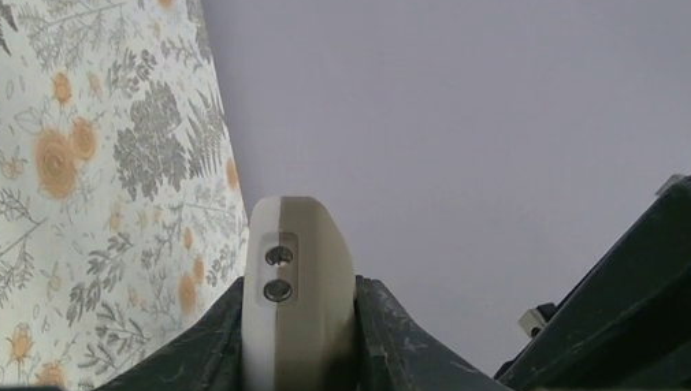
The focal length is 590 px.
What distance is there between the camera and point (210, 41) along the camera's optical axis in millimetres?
736

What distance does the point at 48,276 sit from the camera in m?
0.355

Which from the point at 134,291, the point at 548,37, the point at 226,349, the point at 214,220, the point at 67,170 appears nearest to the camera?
the point at 226,349

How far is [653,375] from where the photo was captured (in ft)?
0.567

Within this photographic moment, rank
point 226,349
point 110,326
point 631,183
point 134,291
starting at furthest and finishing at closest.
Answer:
1. point 631,183
2. point 134,291
3. point 110,326
4. point 226,349

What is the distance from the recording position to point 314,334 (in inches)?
3.97

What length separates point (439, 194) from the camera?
77.4 cm

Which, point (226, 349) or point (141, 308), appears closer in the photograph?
point (226, 349)

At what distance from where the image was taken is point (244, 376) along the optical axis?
96mm

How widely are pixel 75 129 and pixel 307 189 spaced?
1.346ft

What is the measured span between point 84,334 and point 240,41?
0.453 meters

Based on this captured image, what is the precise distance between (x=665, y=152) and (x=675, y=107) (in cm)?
5.5

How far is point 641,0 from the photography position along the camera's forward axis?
67.5 centimetres

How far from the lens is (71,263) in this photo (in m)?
0.380

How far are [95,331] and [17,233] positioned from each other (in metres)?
0.099

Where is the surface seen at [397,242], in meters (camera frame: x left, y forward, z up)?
(-0.069, 0.802, -0.065)

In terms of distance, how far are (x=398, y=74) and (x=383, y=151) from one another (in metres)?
0.098

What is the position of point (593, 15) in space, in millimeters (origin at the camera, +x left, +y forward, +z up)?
(-281, 685, 204)

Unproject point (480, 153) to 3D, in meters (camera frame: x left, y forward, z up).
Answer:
(-0.170, 0.752, 0.052)

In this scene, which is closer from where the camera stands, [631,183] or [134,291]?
[134,291]

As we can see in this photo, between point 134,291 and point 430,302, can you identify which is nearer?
point 134,291

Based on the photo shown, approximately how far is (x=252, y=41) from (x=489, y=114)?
306 millimetres

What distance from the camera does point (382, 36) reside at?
717 mm
